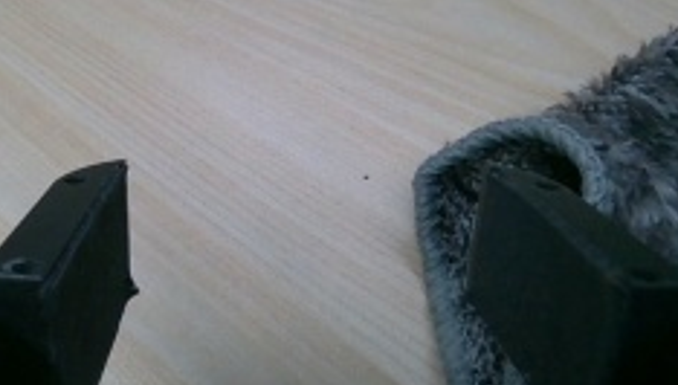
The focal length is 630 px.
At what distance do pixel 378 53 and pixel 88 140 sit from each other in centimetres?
8.4

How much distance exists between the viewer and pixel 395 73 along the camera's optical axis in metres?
0.18

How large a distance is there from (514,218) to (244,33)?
119mm

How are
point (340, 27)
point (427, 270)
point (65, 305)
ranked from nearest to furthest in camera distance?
point (65, 305) < point (427, 270) < point (340, 27)

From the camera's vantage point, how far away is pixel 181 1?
0.19m

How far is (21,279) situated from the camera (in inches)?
2.44

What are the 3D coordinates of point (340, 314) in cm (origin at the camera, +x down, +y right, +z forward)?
(2.6, 0.0, 13.6)

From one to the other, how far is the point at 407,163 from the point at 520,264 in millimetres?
72

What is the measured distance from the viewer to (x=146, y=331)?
0.13 meters

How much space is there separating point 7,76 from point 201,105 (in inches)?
2.42

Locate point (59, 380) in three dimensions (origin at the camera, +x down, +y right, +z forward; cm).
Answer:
(2.1, -3.0, 6.6)

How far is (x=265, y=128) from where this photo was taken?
164mm

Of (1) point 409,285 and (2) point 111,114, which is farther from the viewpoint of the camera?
(2) point 111,114

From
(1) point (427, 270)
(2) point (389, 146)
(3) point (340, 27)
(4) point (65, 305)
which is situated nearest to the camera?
(4) point (65, 305)

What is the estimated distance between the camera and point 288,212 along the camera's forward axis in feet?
0.49

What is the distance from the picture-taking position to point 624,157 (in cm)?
12.0

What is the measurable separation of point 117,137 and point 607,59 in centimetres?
13.3

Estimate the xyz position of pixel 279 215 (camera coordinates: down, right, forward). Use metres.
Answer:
(0.005, -0.014, 0.149)

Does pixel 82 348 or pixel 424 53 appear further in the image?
pixel 424 53

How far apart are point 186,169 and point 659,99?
103 millimetres

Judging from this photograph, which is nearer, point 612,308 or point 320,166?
point 612,308

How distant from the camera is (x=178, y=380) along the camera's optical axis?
12.6cm

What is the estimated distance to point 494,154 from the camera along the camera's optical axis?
12.5 centimetres
